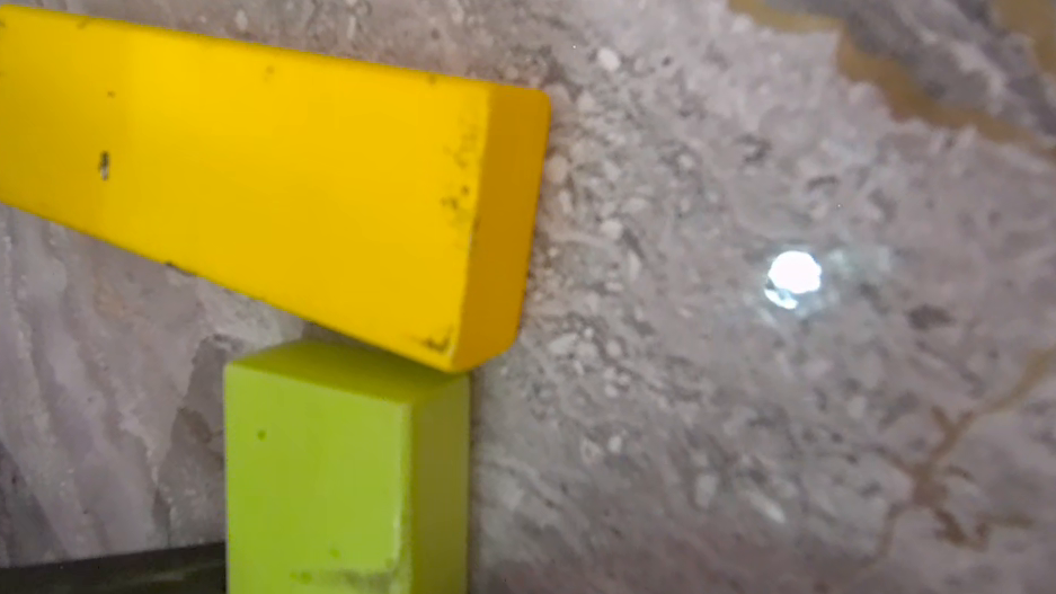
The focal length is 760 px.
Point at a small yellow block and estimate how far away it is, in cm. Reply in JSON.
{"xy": [334, 185], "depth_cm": 8.8}
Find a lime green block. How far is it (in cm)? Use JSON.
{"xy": [348, 424], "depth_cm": 8.9}
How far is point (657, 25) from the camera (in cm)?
8.4
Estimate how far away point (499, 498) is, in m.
0.099
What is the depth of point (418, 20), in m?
0.099
